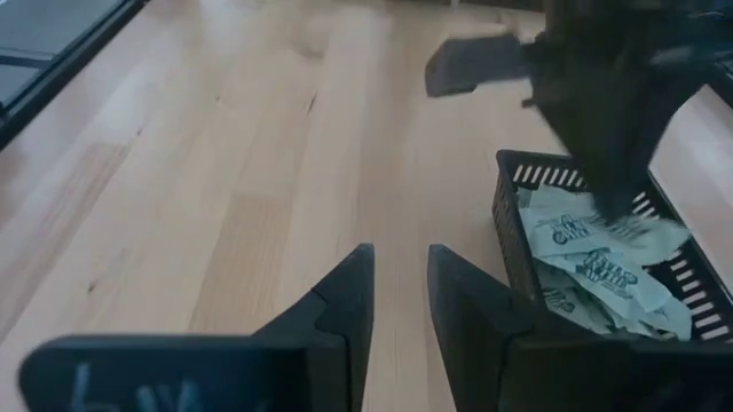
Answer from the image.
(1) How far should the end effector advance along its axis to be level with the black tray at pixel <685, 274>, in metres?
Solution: About 0.099 m.
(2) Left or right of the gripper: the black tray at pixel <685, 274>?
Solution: Right.
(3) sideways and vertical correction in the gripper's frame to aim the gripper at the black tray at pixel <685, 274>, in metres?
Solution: 0.183 m right / 0.062 m down.
